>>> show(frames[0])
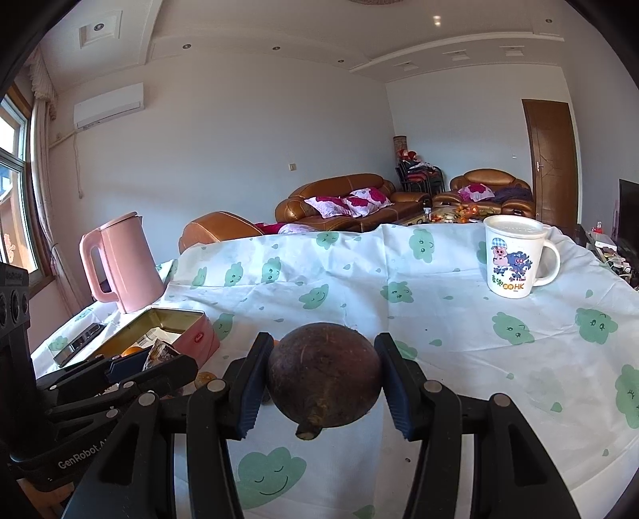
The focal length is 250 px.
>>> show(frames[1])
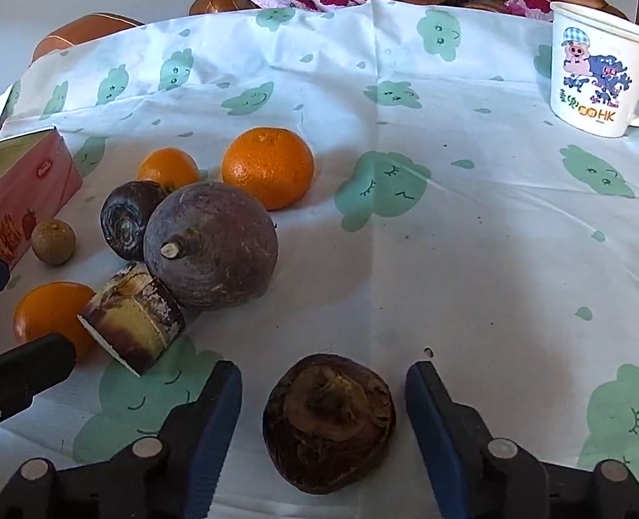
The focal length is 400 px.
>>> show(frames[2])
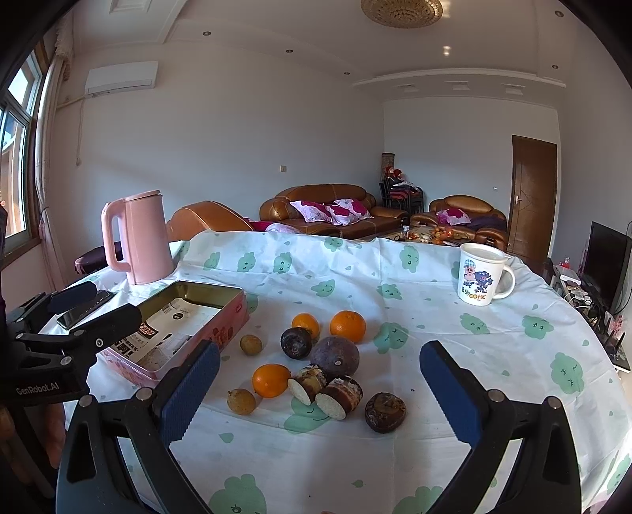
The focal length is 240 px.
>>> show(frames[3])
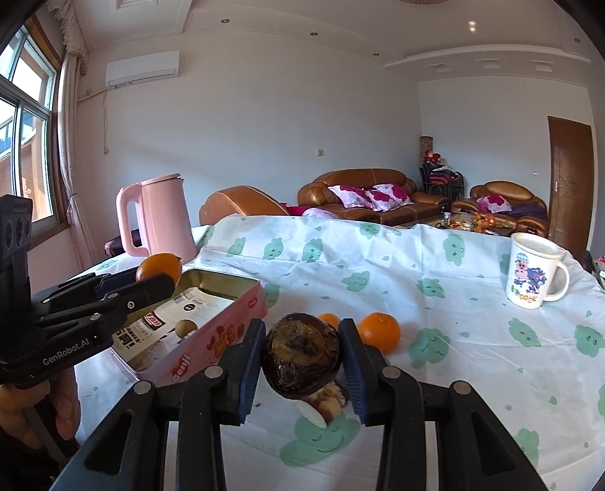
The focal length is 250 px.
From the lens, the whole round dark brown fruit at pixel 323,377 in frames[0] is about 82 millimetres away.
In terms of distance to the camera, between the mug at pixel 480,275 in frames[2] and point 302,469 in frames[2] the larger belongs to the mug at pixel 480,275 in frames[2].
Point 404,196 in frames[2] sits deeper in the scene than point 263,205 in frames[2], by 977 millimetres.
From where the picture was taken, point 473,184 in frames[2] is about 3393 millimetres away.
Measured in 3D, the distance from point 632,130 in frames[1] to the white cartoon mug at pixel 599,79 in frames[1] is 73 millimetres.
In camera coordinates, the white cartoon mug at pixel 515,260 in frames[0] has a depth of 237 millimetres.
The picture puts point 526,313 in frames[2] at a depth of 291 millimetres.
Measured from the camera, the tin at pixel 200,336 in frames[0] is 260 millimetres away.
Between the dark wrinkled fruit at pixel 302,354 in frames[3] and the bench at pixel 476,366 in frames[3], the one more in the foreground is the dark wrinkled fruit.
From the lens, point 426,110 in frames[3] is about 3822 millimetres away.
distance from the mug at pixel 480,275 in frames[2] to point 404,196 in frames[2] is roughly 3938 millimetres
